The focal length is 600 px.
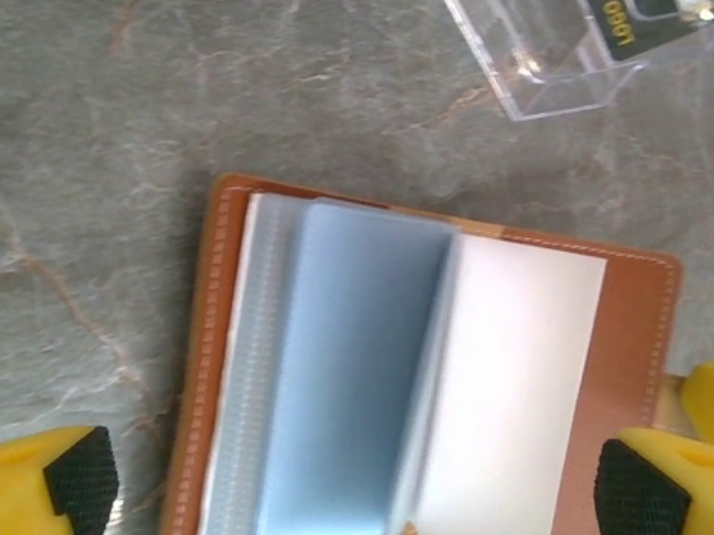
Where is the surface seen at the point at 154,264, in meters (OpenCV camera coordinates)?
(-0.049, -0.001, 0.145)

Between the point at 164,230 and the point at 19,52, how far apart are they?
0.05m

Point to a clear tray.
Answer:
(508, 34)

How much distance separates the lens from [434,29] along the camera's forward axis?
0.18 meters

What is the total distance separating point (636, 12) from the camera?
0.18 m

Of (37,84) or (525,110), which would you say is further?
(525,110)

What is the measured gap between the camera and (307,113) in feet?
0.53

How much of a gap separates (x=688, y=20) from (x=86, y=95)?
17.1cm

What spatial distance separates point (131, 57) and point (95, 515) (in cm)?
9.6

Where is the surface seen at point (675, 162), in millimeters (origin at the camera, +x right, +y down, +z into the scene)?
(144, -48, 270)

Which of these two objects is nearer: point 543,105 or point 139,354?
point 139,354

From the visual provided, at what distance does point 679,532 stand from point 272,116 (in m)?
0.12

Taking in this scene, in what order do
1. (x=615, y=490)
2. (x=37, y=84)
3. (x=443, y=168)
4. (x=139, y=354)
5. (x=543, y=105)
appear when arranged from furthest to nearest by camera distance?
(x=543, y=105) → (x=443, y=168) → (x=139, y=354) → (x=37, y=84) → (x=615, y=490)

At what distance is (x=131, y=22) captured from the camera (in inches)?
5.20

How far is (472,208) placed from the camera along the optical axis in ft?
0.66

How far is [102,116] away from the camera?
0.13m

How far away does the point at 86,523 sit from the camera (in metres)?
0.09

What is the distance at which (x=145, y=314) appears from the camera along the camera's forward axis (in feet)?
0.48
